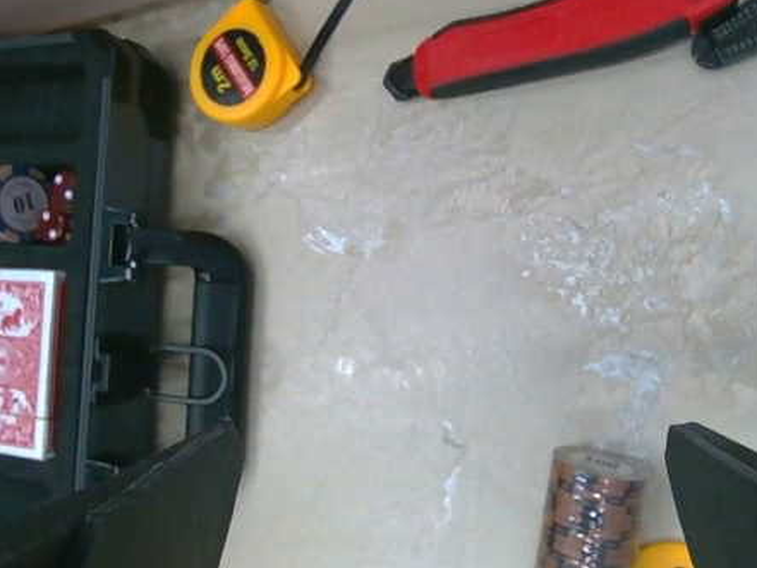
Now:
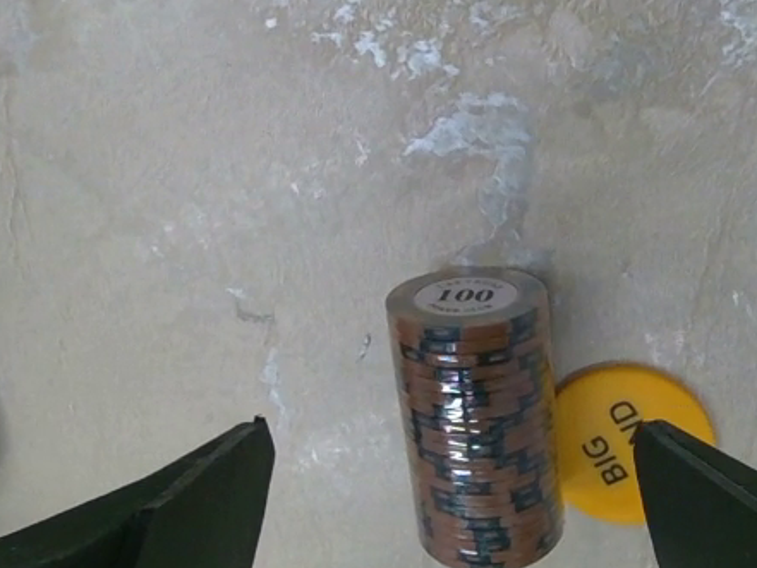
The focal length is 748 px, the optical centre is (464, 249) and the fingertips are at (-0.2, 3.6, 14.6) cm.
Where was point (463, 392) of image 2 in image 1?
[590, 515]
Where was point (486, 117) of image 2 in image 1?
[637, 361]
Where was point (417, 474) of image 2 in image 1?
[543, 567]
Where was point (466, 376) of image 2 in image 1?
[594, 506]
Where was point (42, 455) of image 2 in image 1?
[272, 495]
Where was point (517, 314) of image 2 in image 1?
[633, 479]
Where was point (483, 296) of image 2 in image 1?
[612, 465]
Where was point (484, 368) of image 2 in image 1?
[606, 505]
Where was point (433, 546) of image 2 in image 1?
out of view
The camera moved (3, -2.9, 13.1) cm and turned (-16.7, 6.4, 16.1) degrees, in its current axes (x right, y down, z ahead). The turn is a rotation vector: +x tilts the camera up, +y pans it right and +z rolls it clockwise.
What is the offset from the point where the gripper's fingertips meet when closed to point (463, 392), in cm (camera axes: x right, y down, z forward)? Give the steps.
In image 1: (590, 515)
Lens distortion: small
With the camera's turn undone = (590, 515) rotated by (16.7, -6.4, -16.1) degrees = (536, 257)
Parallax in y = 257 - 392 = -135 px
Pixels from centre = 257 - 249 = 8 px
Depth = (focal length · move down - pixels from centre · move ahead) / parallax = (748 · (-2.9) - 8 · 13.1) / (-135) = (-2169.2 - 104.8) / (-135) = -2274 / (-135) = 16.8 cm
Right of the camera = (x - centre x) · depth / focal length = (463 - 464) · 16.8 / 748 = 0.0 cm
Down from the camera = (y - centre y) · depth / focal length = (392 - 249) · 16.8 / 748 = 3.2 cm
Offset = (right, down, depth) - fingertips = (0.0, 3.2, 16.8) - (-0.2, 3.6, 14.6) = (0.2, -0.4, 2.2) cm
Would closing now pinch that exact spot? no
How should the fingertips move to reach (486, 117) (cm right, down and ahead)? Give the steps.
In image 1: (637, 361)
Lens distortion: small
With the camera's turn undone = (637, 361) rotated by (16.7, -6.4, -16.1) degrees = (546, 104)
Parallax in x = 546 - 486 = 60 px
Pixels from centre = 546 - 464 = 82 px
Depth = (focal length · move right - pixels from centre · move ahead) / parallax = (748 · 3 - 82 · 13.1) / 60 = (2244 - 1074.2) / 60 = 1169.8 / 60 = 19.5 cm
Right of the camera = (x - centre x) · depth / focal length = (486 - 464) · 19.5 / 748 = 0.6 cm
Down from the camera = (y - centre y) · depth / focal length = (117 - 249) · 19.5 / 748 = -3.4 cm
Offset = (right, down, depth) - fingertips = (0.6, -3.4, 19.5) - (-0.2, 3.6, 14.6) = (0.8, -7.0, 4.9) cm
Would closing now pinch that exact spot? no
